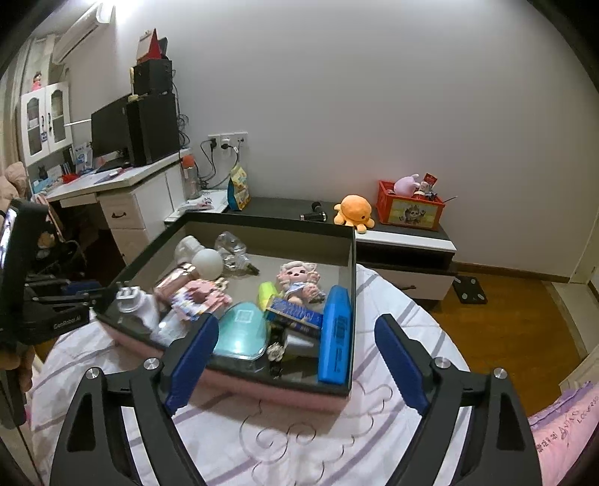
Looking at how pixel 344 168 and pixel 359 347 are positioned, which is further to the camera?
pixel 344 168

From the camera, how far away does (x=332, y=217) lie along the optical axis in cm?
108.9

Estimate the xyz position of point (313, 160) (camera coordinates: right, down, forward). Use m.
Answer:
(0.101, -0.513, 1.152)

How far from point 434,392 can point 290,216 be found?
1097 millimetres

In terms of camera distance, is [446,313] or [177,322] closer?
[177,322]

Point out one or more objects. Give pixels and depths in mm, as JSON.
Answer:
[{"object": "bed", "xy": [307, 441], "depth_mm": 147}, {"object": "blue case", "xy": [336, 333], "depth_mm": 178}]

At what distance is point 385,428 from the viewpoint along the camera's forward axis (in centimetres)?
15.0

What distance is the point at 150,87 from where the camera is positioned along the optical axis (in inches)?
28.77

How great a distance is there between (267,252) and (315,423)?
24.9cm

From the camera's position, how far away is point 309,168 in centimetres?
118.3

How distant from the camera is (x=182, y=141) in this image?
114.6cm

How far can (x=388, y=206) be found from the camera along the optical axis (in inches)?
40.41

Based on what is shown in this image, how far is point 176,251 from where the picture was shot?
272 millimetres

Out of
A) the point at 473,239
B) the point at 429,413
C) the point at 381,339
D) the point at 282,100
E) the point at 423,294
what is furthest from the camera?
the point at 473,239

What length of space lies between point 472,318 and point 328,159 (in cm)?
124.4

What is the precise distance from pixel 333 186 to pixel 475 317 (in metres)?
1.161

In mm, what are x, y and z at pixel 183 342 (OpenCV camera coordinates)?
(-45, 35, 81)

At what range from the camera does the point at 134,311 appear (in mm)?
202
